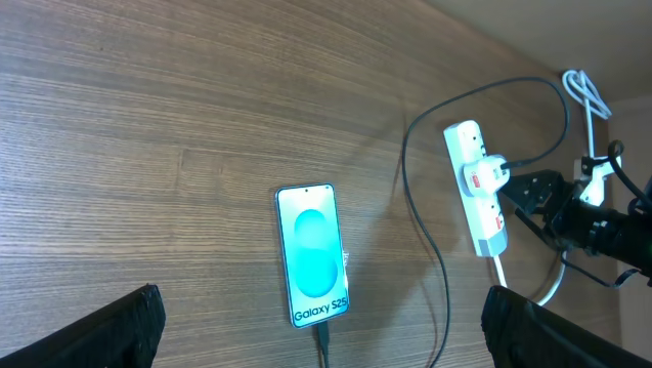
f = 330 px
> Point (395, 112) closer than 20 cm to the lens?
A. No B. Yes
A.
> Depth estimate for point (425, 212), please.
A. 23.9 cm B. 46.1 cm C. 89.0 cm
B.
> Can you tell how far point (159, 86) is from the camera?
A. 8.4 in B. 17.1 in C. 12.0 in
C.
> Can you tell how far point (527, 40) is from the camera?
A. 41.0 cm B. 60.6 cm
B.
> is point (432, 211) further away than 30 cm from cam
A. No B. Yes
B.
